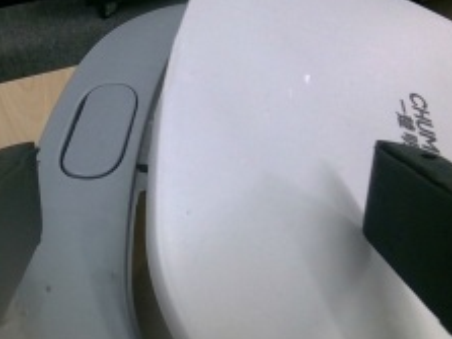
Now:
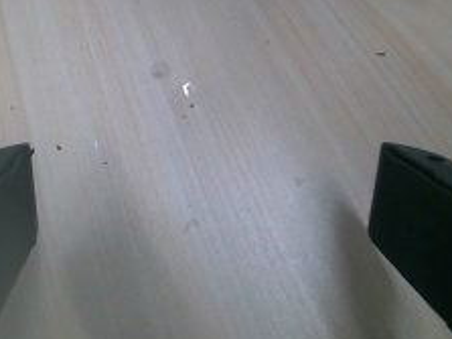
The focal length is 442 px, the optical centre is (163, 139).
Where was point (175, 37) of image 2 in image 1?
out of view
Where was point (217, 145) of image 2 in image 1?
out of view
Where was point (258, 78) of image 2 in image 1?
out of view
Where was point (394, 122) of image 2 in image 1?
out of view
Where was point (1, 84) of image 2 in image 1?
out of view
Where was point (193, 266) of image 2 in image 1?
out of view
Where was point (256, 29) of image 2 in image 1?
out of view
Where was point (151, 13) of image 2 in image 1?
out of view
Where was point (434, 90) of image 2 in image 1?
out of view
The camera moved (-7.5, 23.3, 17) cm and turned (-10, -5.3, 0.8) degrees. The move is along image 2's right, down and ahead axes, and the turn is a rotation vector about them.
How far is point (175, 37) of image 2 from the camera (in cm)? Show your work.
In image 1: out of view, so can't triangulate
Depth ~ 14.0 cm
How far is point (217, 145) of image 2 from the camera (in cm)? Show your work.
In image 1: out of view, so can't triangulate
Depth ~ 12.2 cm
